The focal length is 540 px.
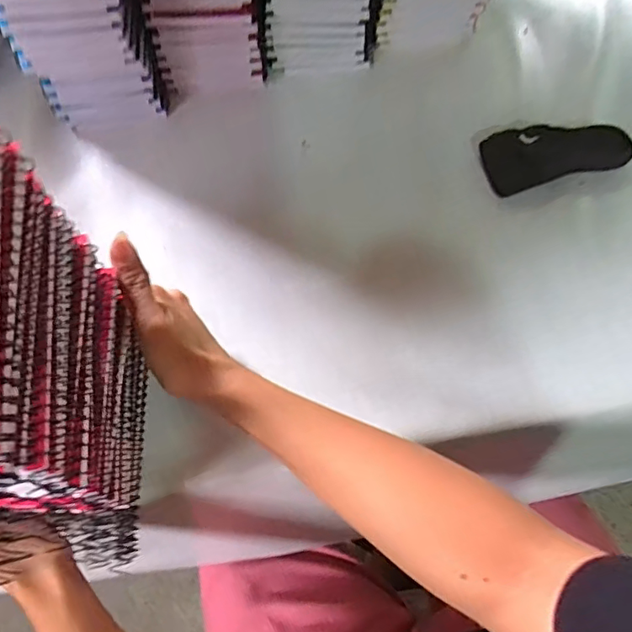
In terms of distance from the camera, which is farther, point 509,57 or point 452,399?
point 509,57

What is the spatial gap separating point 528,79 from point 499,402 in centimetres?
32.7

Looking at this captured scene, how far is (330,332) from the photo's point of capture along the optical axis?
16.37 inches

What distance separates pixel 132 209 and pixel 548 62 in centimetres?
39.5

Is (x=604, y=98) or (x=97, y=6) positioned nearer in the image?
(x=97, y=6)

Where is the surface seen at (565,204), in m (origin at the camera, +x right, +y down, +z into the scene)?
(0.200, -0.087, 0.476)

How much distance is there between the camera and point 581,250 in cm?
45.8

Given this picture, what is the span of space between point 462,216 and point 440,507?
256mm

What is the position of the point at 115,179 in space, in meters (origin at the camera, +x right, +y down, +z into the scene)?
(-0.172, -0.113, 0.459)

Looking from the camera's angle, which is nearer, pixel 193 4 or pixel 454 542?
pixel 454 542

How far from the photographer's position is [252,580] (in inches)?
18.38

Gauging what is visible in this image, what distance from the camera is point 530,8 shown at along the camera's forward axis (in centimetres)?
56.7

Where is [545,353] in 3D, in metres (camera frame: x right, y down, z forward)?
(0.168, 0.031, 0.423)

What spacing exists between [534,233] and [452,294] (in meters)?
0.090

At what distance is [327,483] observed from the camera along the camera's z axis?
1.036 ft

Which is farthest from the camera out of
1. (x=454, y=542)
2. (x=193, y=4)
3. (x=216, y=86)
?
(x=216, y=86)

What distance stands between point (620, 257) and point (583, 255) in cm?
2.9

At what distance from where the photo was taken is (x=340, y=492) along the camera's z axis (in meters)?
0.314

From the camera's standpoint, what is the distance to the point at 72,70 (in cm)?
43.9

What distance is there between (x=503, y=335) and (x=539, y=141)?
0.581ft

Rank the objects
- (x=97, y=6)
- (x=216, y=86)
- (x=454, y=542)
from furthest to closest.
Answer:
(x=216, y=86) > (x=97, y=6) > (x=454, y=542)

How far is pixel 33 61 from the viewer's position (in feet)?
1.406

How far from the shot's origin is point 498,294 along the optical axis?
441 millimetres
